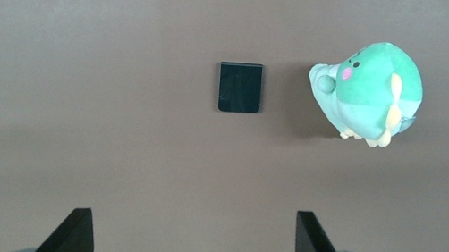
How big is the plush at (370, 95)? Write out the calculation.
Real span ≈ 12.1 cm
Edges: (355, 54), (388, 144)
Apparent span = sqrt((388 - 355)^2 + (144 - 54)^2) = 96 px
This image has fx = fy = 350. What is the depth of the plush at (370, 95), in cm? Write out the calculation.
Distance = focal length * real span / apparent span = 350 * 12.1 / 96 = 44.1 cm
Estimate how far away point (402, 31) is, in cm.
57.9
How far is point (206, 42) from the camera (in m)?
0.592
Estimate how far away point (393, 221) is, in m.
0.626
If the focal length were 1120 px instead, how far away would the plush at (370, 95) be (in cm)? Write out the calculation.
Distance = focal length * real span / apparent span = 1120 * 12.1 / 96 = 141.2 cm
